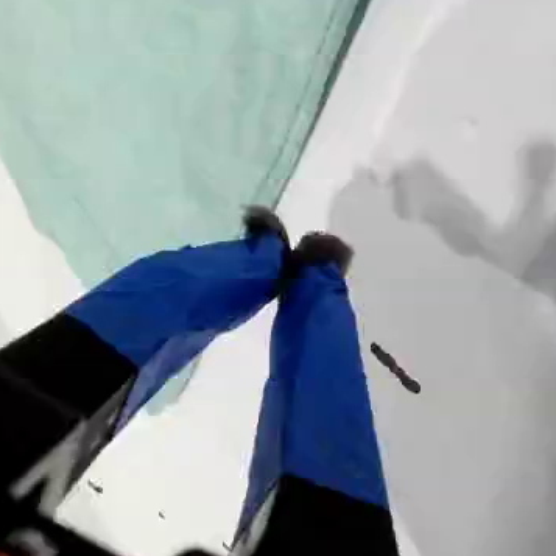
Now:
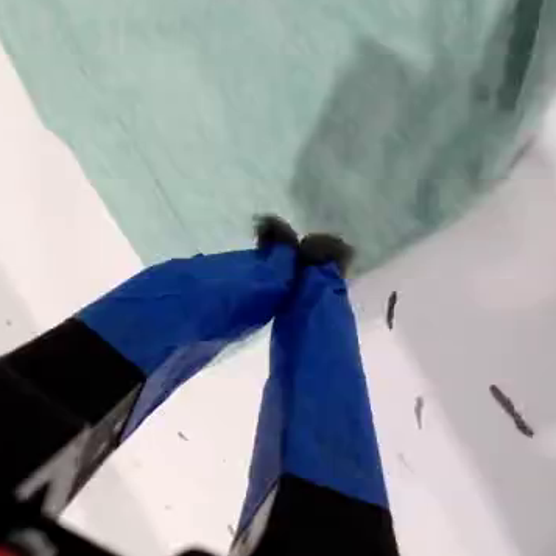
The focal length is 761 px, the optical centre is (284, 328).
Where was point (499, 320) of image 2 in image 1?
[360, 309]
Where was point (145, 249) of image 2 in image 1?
hidden
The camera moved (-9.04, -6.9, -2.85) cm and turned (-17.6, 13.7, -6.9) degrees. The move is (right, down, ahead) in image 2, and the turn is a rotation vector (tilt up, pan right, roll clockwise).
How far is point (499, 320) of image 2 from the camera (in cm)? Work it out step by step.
Same point in image 1: (360, 309)
Lens distortion: small
Without the rotation = (360, 309) rotated by (17.6, -13.7, 6.9) degrees = (192, 63)
Parallax in x = 192 - 499 = -307 px
Pixels from centre = 192 - 284 = -92 px
Depth = (focal length × move right - pixels from centre × move ahead) / parallax = (761 × (-9.04) - (-92) × (-2.85)) / (-307) = (-6879.44 - 262.2) / (-307) = -7141.64 / (-307) = 23.3 cm
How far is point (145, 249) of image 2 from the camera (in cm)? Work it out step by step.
Same point in image 1: hidden, so can't triangulate
Depth ≈ 31.1 cm
